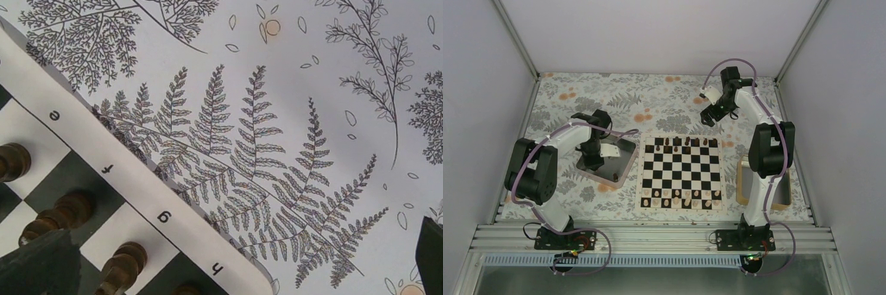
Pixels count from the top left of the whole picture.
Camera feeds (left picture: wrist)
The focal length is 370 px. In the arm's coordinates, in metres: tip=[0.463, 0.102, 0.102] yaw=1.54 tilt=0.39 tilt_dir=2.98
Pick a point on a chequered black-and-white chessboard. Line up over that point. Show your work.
Chequered black-and-white chessboard: pixel (97, 157)
Spot straight below the gripper: (249, 175)
Error right in the image ≈ -0.074 m
Error up in the image ≈ 0.011 m
Image right, in the arm's axes = (cos(yaw), sin(yaw)) = (cos(1.54), sin(1.54)) = (0.031, 1.000)
Image up, in the arm's axes = (-sin(yaw), cos(yaw)) = (-1.000, 0.031)
Move = error right × image right + error up × image up = -0.074 × (0.031, 1.000) + 0.011 × (-1.000, 0.031) = (-0.013, -0.074) m
New position = tip + move = (0.463, 0.102) + (-0.013, -0.074) = (0.450, 0.028) m
Length of the move = √((-0.013)² + (-0.074)²) = 0.075 m
Already lined up (within 0.02 m)? 0.075 ≥ 0.02, so no
